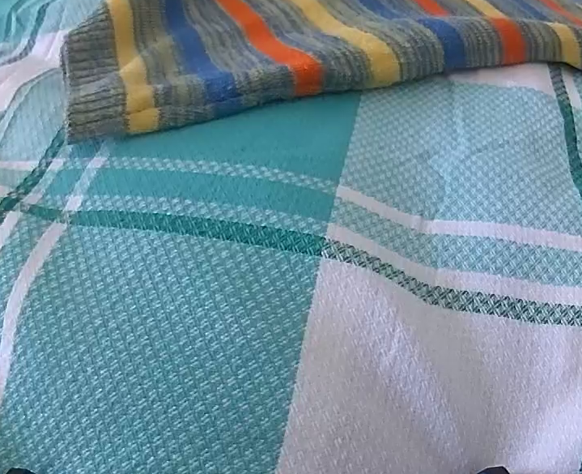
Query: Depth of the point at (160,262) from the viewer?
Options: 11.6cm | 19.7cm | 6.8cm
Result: 11.6cm
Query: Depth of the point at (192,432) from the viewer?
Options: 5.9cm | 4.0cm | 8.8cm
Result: 8.8cm
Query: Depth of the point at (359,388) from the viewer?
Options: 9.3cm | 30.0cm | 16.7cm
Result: 9.3cm
